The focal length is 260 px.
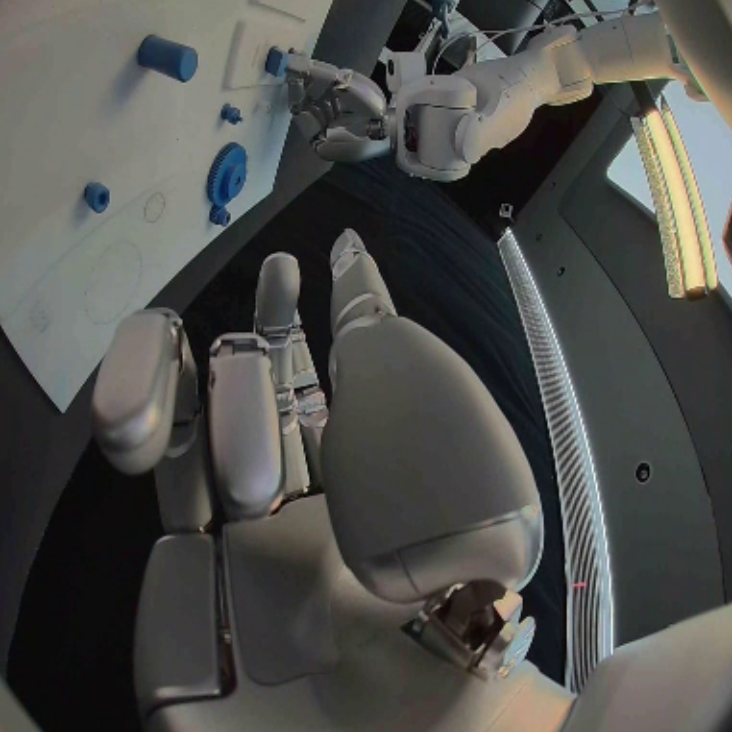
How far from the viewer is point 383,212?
149.0 cm

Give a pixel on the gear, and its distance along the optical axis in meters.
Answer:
[229,171], 0.219 meters

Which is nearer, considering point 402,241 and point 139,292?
point 139,292

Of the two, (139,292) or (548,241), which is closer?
(139,292)

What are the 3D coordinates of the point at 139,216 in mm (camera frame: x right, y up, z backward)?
(-182, 93, -143)

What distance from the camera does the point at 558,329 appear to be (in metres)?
1.648

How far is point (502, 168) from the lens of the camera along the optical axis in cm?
241.0

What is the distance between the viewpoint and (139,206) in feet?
0.454

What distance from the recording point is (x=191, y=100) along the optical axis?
0.422 feet

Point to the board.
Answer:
(54,168)

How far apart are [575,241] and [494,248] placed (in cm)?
101.0

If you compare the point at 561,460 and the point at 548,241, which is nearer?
the point at 561,460

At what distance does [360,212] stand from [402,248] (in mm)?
291

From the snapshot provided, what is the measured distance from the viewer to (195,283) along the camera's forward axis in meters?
0.307

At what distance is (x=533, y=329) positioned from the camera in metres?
1.887

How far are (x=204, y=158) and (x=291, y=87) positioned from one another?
132 mm

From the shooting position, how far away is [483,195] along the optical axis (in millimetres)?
2584

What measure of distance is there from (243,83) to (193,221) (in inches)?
5.06

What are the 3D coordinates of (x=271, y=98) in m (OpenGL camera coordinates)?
(-0.111, 0.255, -0.230)
